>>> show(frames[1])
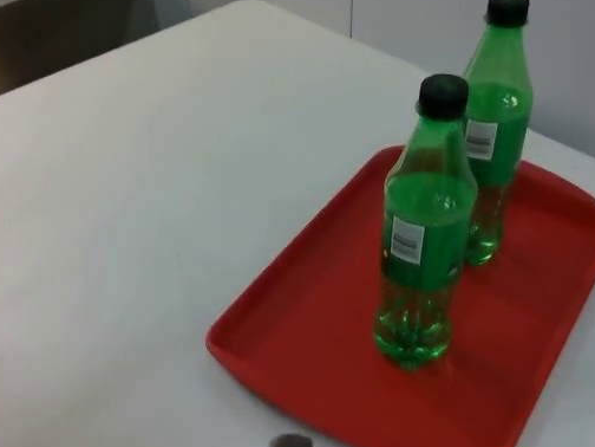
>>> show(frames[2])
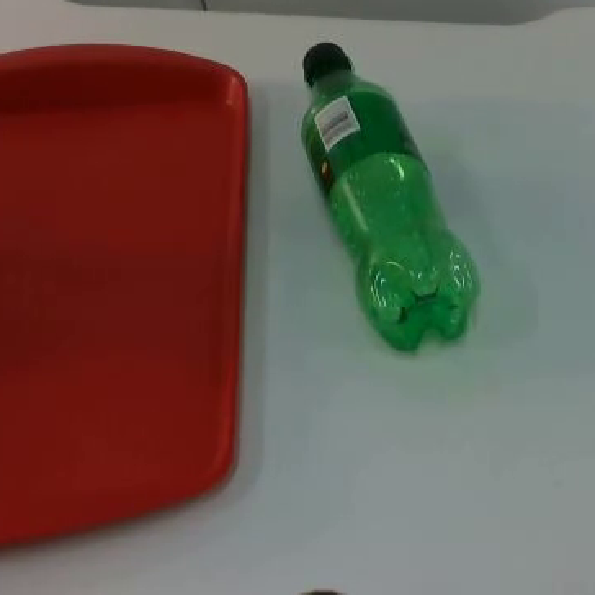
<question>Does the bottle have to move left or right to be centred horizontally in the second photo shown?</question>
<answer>Left</answer>
